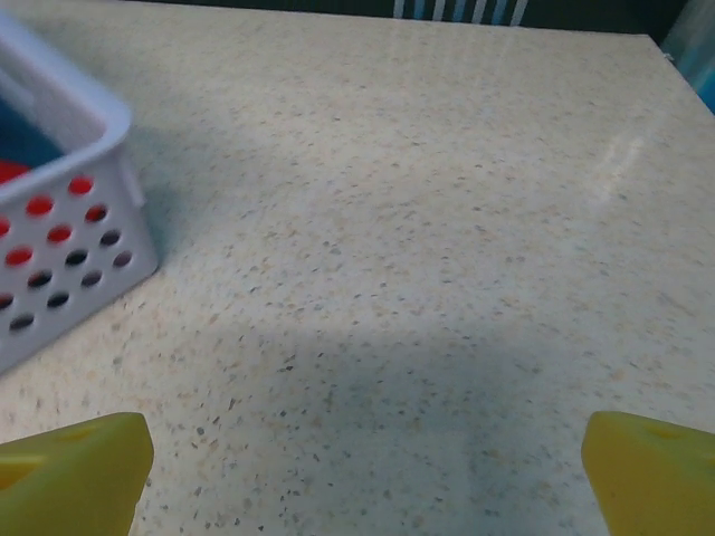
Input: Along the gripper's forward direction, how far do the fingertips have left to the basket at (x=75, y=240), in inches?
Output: I'd say 3.4 inches.
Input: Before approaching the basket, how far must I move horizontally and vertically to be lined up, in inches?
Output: Jog 4.4 inches to the left and 0.4 inches up.
